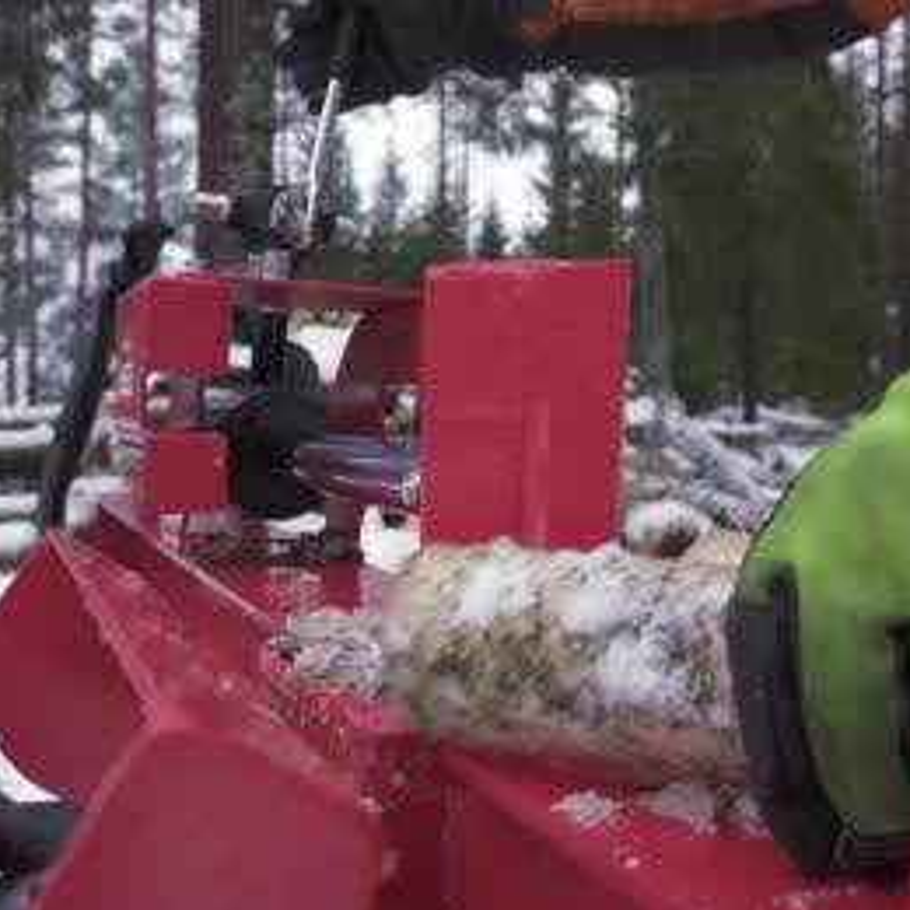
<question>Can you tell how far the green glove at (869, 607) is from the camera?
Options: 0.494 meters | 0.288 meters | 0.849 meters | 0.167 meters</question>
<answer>0.494 meters</answer>
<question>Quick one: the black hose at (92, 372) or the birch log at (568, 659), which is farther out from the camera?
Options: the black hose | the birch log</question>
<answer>the black hose</answer>
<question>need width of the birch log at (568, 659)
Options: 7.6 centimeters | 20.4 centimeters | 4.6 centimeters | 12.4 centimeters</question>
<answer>7.6 centimeters</answer>
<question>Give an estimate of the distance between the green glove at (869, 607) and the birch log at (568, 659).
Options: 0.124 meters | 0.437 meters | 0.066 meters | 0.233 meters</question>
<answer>0.124 meters</answer>
